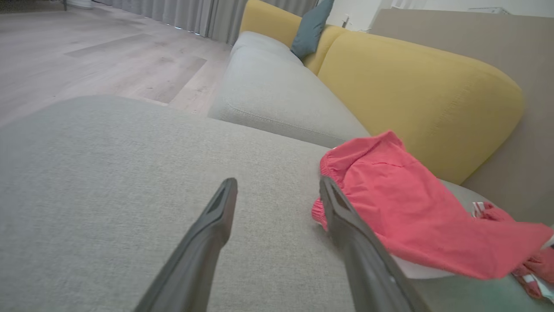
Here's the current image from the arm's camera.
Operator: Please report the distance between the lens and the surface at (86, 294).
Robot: Depth: 5.4 inches.
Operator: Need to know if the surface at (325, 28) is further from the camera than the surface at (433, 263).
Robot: yes
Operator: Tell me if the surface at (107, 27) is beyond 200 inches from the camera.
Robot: no
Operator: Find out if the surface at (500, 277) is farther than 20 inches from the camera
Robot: no
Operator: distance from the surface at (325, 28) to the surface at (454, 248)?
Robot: About 73.9 inches, straight-line.
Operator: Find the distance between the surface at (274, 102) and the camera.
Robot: Estimated at 25.1 inches.
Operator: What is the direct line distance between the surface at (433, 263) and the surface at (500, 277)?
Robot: 2.5 inches or so.
